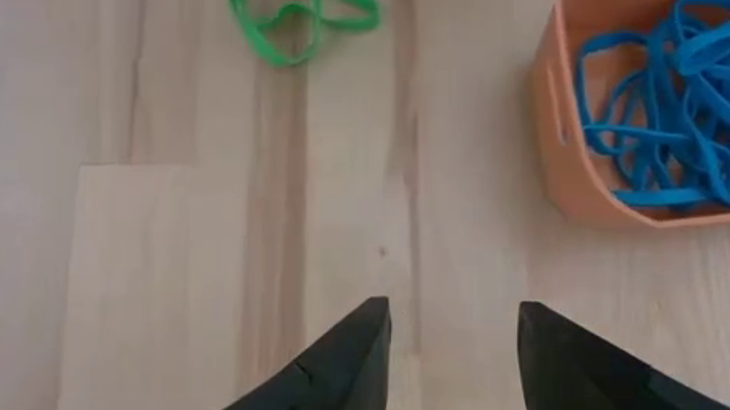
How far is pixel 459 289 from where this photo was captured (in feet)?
0.688

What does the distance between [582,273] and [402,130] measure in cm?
9.9

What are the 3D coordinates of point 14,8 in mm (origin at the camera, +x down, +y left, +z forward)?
(-83, 148, 235)

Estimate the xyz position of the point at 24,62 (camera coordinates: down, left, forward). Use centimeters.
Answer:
(-5.9, 14.2, 23.0)

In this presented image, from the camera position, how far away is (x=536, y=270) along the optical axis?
211mm

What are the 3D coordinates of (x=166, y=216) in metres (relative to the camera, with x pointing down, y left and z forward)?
(0.005, 0.080, 0.217)

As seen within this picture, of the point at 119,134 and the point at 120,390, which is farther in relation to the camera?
the point at 119,134

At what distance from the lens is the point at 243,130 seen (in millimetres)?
224

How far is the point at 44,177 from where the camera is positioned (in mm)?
220

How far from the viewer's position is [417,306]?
209 mm

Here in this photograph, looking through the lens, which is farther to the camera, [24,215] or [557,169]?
[24,215]

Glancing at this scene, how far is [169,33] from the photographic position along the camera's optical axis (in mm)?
232

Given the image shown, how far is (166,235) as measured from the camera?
215 millimetres

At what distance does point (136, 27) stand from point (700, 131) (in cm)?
24.3

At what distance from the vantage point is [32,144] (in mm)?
223

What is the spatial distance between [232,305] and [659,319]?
7.08 inches

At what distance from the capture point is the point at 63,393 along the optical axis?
0.203 m

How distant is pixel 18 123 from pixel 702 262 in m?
0.297

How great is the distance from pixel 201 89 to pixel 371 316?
0.547ft

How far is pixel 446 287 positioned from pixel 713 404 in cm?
15.1
